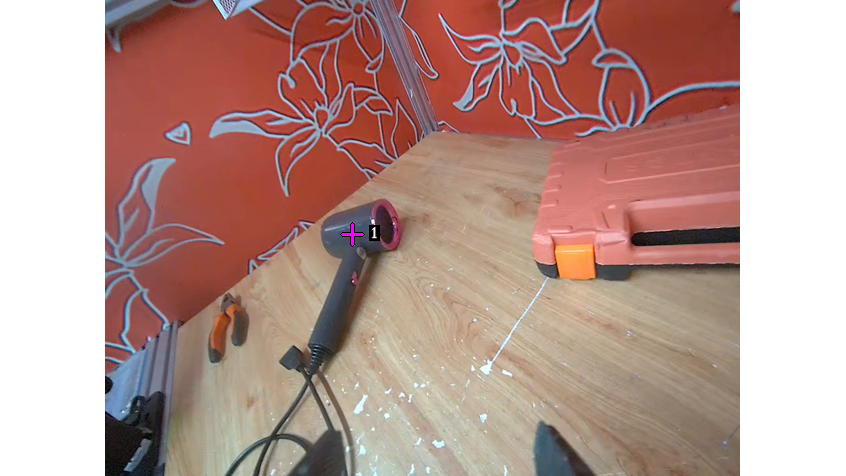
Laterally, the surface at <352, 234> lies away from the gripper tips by 140 mm to the left.
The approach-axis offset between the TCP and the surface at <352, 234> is 384 mm.
